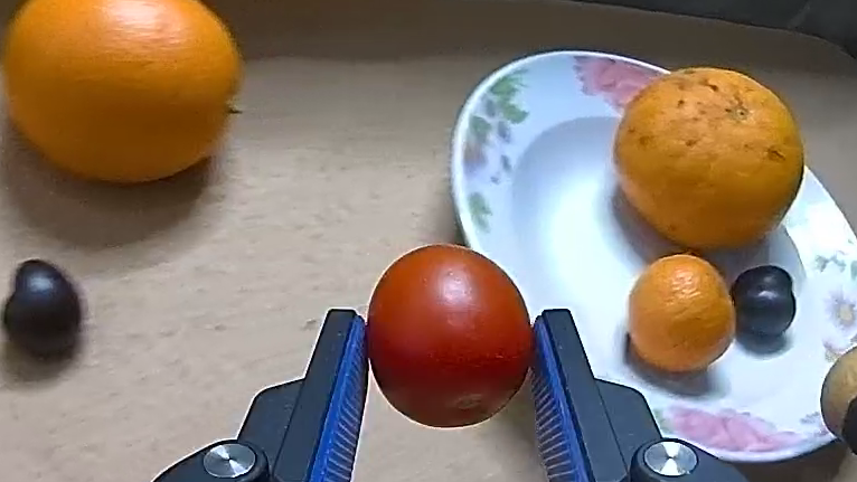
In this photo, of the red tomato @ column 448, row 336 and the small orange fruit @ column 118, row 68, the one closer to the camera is the red tomato.
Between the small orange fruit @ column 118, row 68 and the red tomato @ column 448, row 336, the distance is 12 centimeters.
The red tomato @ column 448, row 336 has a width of 3 centimeters.
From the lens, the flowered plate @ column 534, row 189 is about 24 centimeters away.
